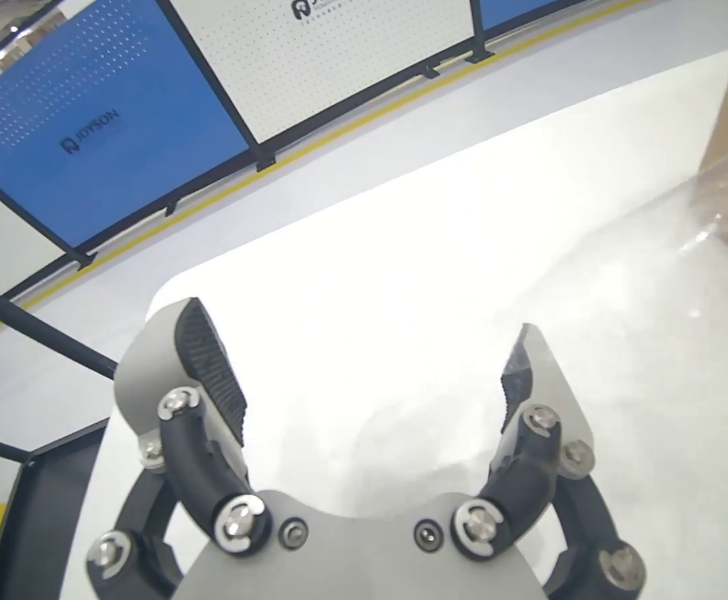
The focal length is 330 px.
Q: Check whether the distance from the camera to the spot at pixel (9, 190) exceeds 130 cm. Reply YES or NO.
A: YES.
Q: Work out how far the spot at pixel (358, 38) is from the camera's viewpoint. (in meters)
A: 1.761 m.
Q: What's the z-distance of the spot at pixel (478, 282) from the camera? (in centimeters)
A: 21.0 cm.
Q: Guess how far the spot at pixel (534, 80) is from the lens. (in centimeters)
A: 159.0 cm.
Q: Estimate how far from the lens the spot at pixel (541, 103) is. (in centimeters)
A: 145.8 cm.
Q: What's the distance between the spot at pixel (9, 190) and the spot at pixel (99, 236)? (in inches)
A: 19.7 in.
